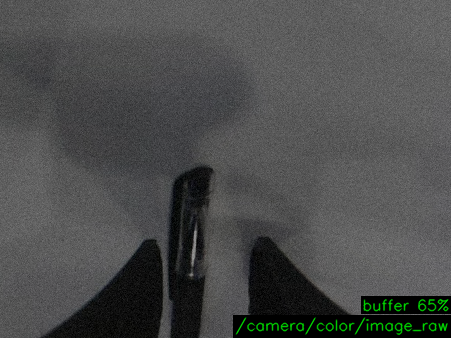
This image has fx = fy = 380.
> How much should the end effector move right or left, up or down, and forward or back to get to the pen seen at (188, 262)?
0.5 centimetres left / 0.4 centimetres down / 0.2 centimetres back
